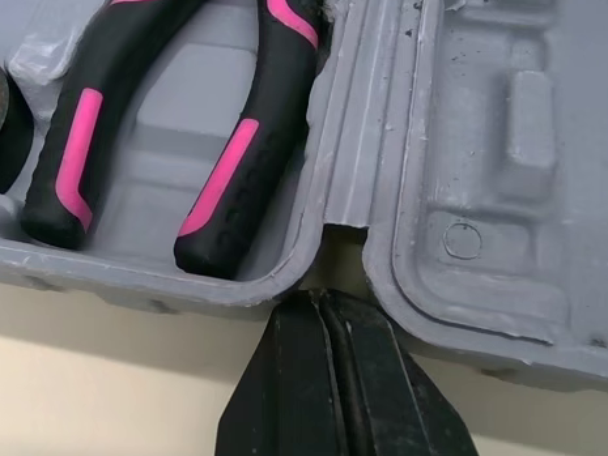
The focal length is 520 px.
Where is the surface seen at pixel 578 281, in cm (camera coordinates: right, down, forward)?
(5.2, 1.0, 10.0)

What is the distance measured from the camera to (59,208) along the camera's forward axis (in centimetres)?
9.4

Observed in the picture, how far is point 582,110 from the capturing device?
0.116 m

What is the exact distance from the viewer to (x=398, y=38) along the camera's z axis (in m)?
0.111

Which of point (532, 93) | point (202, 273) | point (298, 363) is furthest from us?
point (532, 93)

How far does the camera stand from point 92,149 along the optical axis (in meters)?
0.102

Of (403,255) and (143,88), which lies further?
(143,88)

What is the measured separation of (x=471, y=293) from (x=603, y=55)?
0.242ft

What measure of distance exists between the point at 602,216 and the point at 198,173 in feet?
0.274

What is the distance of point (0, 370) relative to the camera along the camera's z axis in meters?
0.098

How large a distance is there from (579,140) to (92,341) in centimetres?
11.0

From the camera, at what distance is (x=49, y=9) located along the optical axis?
121 millimetres

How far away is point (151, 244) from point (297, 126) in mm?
39

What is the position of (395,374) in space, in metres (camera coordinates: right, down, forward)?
(0.012, 0.020, 0.070)

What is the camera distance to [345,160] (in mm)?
96

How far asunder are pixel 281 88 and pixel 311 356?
0.057 metres

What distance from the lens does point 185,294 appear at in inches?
3.34

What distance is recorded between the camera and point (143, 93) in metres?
0.121

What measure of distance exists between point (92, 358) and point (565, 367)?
84 millimetres

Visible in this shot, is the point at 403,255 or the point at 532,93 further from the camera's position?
the point at 532,93

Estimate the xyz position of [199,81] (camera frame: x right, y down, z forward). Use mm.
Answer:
(-25, -35, 123)

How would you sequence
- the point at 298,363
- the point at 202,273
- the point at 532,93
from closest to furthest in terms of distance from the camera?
the point at 298,363
the point at 202,273
the point at 532,93
